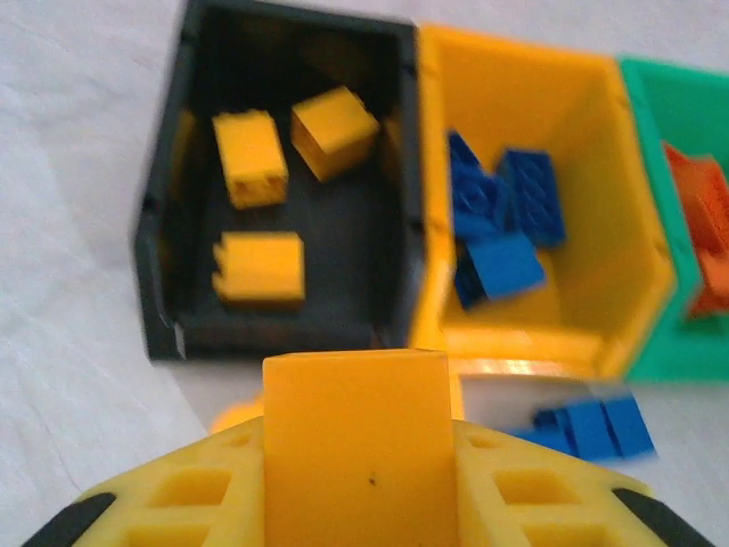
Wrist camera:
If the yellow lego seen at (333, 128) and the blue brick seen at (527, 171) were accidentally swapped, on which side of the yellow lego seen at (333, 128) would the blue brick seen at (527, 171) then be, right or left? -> Left
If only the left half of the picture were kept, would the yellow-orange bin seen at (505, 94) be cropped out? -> Yes
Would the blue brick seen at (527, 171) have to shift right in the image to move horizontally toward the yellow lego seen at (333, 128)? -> No
